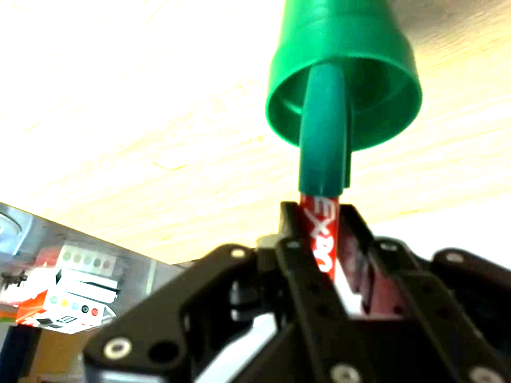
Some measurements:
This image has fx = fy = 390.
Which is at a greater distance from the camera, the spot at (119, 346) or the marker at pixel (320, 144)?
The marker at pixel (320, 144).
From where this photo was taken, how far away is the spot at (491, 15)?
Approx. 25.4 centimeters.
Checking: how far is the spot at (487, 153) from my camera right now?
Approx. 38.0 centimeters.
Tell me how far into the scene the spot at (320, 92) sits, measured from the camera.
Approx. 15.8 centimeters.
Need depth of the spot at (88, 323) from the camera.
Approx. 99.5 centimeters.
